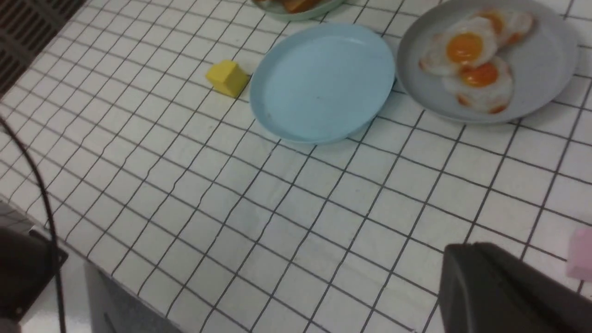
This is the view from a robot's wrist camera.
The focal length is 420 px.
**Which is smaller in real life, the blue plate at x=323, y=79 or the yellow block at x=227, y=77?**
The yellow block.

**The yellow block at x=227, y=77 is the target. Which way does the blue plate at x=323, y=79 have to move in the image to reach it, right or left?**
Left.

